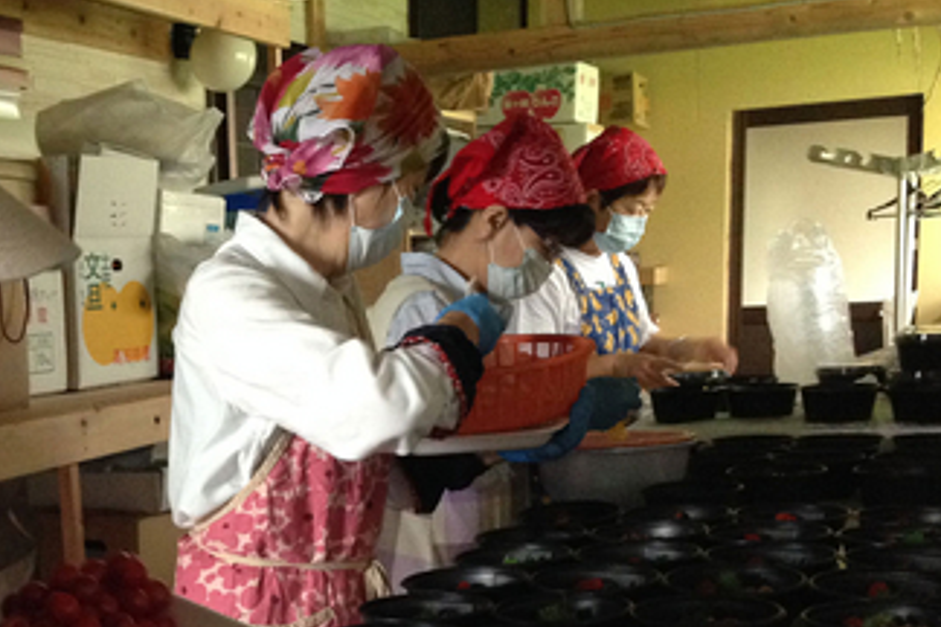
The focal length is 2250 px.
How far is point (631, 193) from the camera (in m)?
3.577
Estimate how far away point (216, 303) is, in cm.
197.0
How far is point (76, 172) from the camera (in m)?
2.752
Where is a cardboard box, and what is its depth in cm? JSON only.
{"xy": [111, 268], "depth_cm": 293.6}
